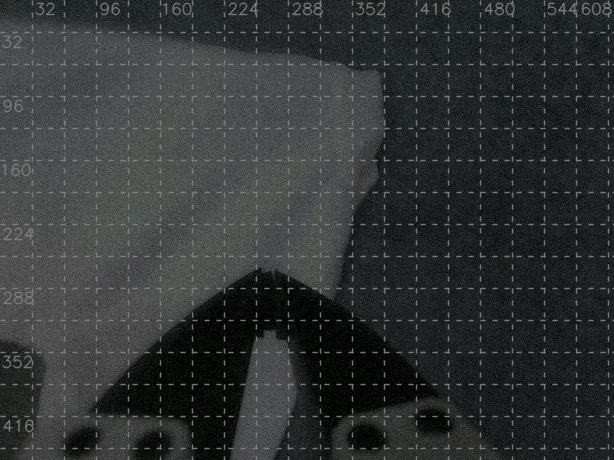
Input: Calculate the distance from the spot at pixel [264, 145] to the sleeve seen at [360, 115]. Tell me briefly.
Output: Around 0.054 metres, point to point.
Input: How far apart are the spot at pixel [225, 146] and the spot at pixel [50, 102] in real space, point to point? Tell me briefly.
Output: approx 0.087 metres
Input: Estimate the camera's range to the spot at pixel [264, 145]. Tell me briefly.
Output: Looks like 0.225 metres.
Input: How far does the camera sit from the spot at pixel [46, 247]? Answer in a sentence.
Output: I'd estimate 0.212 metres.
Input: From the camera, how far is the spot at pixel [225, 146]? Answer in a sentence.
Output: It's roughly 0.222 metres from the lens.
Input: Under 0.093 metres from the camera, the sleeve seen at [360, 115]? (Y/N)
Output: N
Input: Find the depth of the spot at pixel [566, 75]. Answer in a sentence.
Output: It's roughly 0.248 metres from the lens.
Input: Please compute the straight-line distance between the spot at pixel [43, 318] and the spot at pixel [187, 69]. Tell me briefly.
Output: 0.142 metres
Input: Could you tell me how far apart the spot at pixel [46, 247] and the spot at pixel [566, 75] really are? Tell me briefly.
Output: Looks like 0.292 metres.
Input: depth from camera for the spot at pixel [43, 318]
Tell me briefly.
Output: 0.212 metres or so.
